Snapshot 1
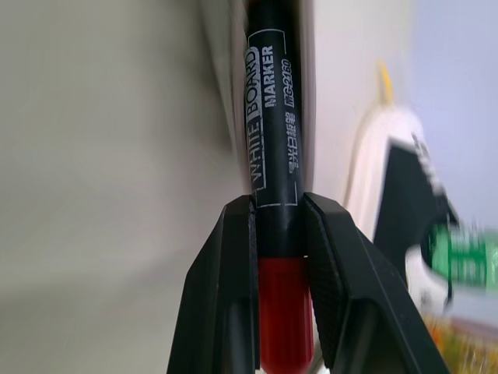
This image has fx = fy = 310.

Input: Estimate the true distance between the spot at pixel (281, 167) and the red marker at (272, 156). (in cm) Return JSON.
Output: {"estimate_cm": 0.4}
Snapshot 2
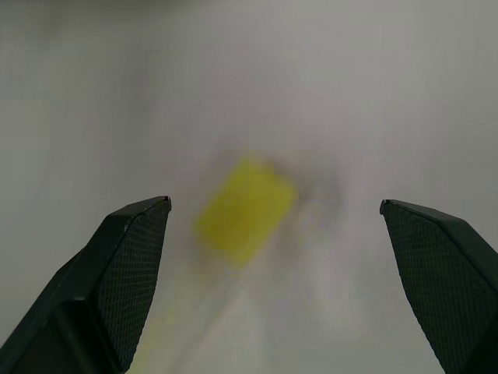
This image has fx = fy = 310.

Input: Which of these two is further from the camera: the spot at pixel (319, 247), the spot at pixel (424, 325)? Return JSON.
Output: {"estimate": "spot at pixel (319, 247)"}
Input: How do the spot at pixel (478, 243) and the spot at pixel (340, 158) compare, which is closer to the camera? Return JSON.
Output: {"estimate": "spot at pixel (478, 243)"}
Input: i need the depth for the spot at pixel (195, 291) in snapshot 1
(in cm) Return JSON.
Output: {"estimate_cm": 6.2}
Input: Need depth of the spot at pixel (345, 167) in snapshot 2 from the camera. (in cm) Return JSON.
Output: {"estimate_cm": 12.1}
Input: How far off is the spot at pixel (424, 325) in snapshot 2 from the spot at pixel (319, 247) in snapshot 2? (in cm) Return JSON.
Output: {"estimate_cm": 4.5}
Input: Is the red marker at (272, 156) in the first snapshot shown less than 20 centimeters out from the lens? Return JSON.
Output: {"estimate": true}
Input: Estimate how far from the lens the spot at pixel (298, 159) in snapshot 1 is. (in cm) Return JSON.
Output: {"estimate_cm": 9.5}
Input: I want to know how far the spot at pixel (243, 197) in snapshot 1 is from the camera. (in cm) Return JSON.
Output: {"estimate_cm": 9.6}
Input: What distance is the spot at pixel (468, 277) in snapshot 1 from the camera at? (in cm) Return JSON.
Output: {"estimate_cm": 28.5}
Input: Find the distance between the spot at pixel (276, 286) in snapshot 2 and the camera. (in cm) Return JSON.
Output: {"estimate_cm": 11.7}
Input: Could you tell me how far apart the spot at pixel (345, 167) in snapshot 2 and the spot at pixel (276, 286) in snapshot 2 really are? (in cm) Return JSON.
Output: {"estimate_cm": 5.4}
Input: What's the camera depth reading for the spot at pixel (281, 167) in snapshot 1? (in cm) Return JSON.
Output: {"estimate_cm": 9.1}
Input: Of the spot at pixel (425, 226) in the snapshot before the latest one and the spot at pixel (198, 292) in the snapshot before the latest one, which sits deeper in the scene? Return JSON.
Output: {"estimate": "spot at pixel (425, 226) in the snapshot before the latest one"}
